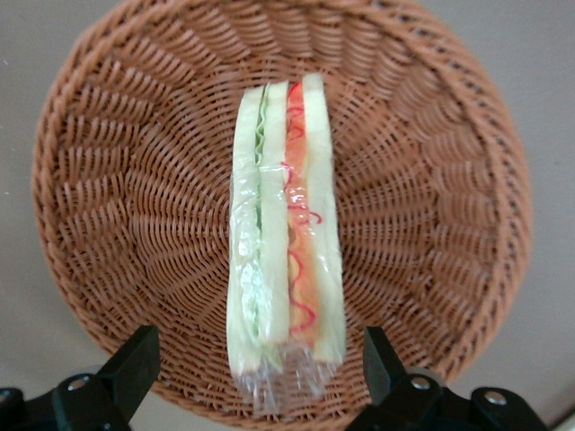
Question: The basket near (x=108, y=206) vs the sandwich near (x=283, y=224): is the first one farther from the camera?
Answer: Yes.

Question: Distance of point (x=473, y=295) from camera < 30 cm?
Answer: Yes.

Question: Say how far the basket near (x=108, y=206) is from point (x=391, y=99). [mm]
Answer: About 204 mm.

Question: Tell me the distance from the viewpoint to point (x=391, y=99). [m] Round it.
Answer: About 0.20 m.

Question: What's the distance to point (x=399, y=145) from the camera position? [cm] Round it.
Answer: About 22 cm.

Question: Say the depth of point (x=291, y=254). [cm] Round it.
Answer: About 15 cm.

